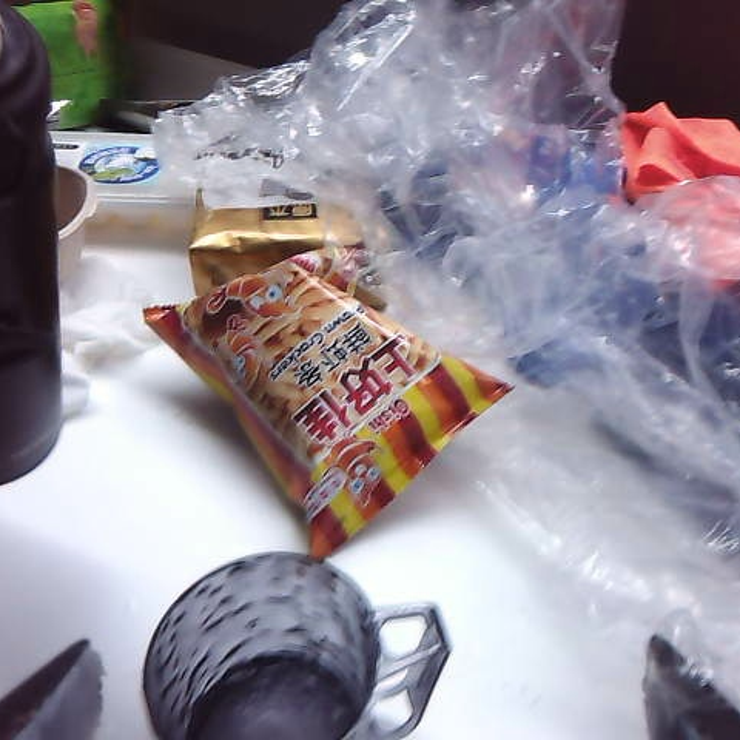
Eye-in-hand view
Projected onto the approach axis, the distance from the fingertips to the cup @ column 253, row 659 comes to 12.6 cm.
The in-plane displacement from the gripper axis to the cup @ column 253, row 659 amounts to 7.2 cm to the left and 17.9 cm down.
